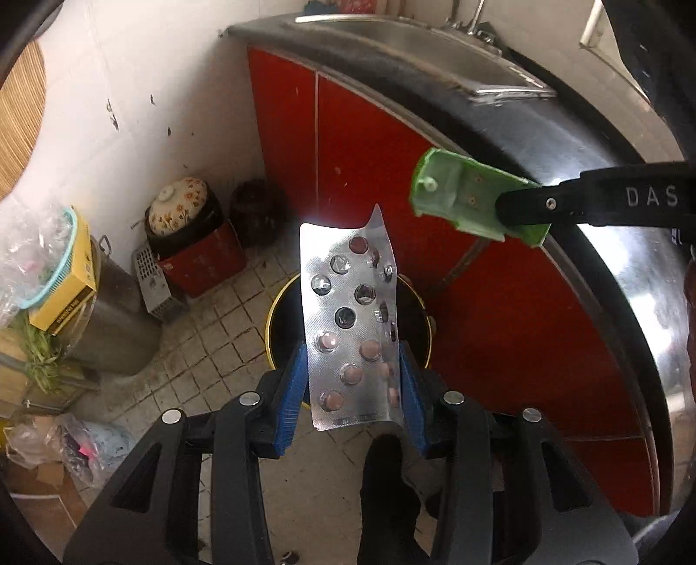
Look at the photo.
[request] So how far away from us is the green shell at pixel 457,196 in this picture (m)?
[reply] 0.126
[request] Of the silver pill blister pack at pixel 350,322 and the point at 165,206, which one is farther from the camera?
[reply] point at 165,206
[request] How far do you reckon the point at 165,206 is from the silver pill blister pack at pixel 350,322 (m)?
[reply] 0.773
[request] Depth to the point at 150,197, please. Report lengths in m.
[reply] 0.680
[request] Given 0.3m, is the point at 319,222 nearer the camera than that?
[reply] no
[request] Can you tell how far the point at 211,393 is from the camera (m)?
[reply] 0.740
[request] Compute the depth of the point at 177,186 in camera coordinates. Report lengths in m.
[reply] 0.652
